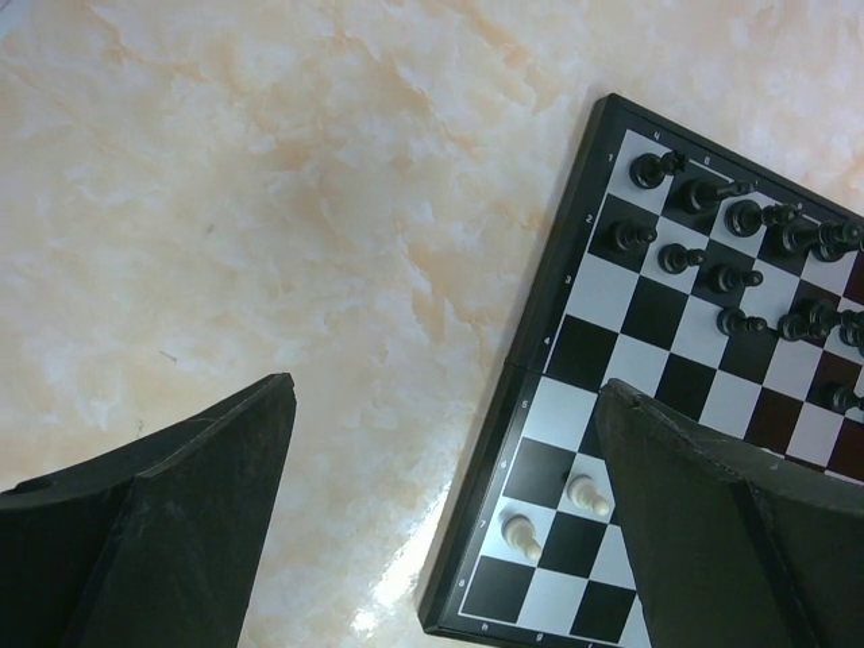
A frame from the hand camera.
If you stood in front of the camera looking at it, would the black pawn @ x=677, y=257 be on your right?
no

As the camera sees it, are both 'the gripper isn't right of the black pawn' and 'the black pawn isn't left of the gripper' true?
yes

